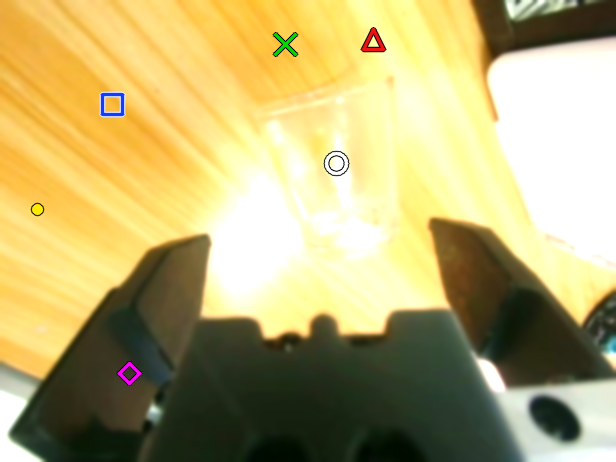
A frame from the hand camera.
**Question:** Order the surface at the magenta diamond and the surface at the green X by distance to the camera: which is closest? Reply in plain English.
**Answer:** The nearer one is the surface at the magenta diamond.

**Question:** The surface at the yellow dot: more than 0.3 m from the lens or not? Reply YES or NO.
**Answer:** NO

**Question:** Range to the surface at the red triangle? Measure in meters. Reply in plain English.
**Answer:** Looks like 0.174 m.

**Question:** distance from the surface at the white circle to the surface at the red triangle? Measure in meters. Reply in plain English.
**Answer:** They're about 0.077 m apart.

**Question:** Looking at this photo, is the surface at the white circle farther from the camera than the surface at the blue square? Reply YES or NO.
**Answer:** YES

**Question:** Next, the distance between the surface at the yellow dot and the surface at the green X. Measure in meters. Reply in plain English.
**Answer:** Around 0.171 m.

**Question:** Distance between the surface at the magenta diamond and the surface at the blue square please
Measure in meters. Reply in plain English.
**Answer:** It's about 0.147 m.

